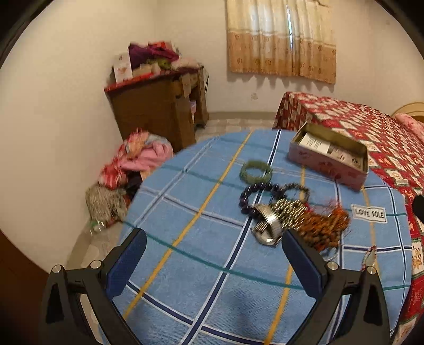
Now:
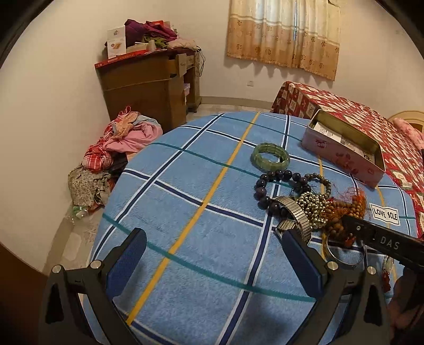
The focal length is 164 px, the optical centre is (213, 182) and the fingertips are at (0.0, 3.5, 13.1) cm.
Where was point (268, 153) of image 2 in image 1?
[255, 169]
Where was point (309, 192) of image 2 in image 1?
[284, 199]
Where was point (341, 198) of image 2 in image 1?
[318, 202]
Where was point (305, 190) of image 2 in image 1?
[282, 198]
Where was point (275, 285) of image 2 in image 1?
[248, 270]
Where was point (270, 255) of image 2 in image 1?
[246, 248]
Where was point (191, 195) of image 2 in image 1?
[190, 206]
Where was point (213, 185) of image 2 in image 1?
[207, 198]
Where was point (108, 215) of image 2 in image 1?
[124, 227]
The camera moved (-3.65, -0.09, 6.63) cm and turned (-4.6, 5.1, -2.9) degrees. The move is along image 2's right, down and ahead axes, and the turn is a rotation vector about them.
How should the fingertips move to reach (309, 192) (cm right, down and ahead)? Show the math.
Same point in image 1: (284, 199)
Lens distortion: too large to triangulate
Depth ≈ 18.6 cm
Right of the camera ≈ 12.4 cm
Down from the camera ≈ 1.2 cm
Offset = (right, down, depth) - fingertips = (12.4, 1.2, 18.6) - (0.0, 3.5, 13.1) = (12.4, -2.3, 5.5) cm
If I closed now, would that point be between the fingertips? no
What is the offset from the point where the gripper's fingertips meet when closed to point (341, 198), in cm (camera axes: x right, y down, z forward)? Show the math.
Same point in image 1: (318, 202)
Lens distortion: too large to triangulate
Depth ≈ 20.1 cm
Right of the camera ≈ 20.3 cm
Down from the camera ≈ 2.5 cm
Offset = (right, down, depth) - fingertips = (20.3, 2.5, 20.1) - (0.0, 3.5, 13.1) = (20.3, -1.0, 7.0) cm
If I closed now, would that point be between the fingertips? no
